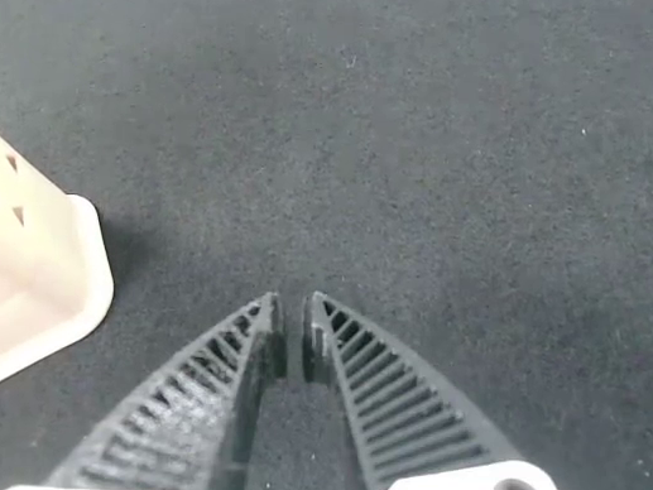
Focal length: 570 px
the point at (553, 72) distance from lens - 0.21 meters
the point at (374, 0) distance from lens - 0.25 meters
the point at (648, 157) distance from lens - 0.18 meters
